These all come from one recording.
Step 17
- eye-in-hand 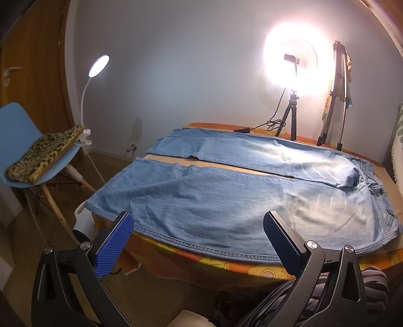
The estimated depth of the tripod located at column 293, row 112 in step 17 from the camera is 47.2cm.
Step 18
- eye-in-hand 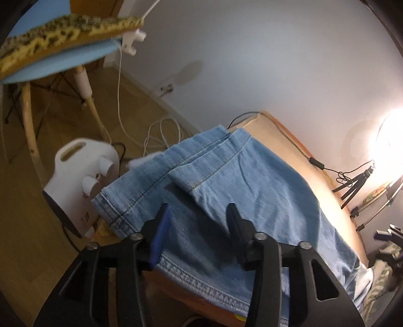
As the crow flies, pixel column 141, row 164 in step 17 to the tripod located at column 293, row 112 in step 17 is 56.8cm.
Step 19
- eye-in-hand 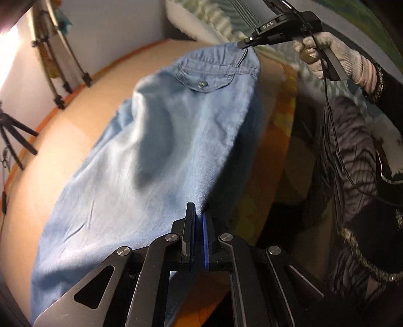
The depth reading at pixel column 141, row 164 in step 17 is 43.9cm.
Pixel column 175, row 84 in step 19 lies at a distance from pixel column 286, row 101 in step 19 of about 22.9cm.
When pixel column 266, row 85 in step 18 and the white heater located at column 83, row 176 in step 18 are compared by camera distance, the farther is pixel column 266, row 85 in step 18.
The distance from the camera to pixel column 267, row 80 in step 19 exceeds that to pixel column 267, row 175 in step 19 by 11.3cm.
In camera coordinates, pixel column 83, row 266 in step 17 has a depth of 4.5cm.
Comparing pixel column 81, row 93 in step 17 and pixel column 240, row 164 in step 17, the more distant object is pixel column 81, row 93 in step 17.
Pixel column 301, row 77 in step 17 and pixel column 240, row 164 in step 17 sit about 48.1cm from each other.
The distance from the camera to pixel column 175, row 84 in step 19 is 22.7cm.
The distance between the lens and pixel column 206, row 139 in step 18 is 22.8cm.
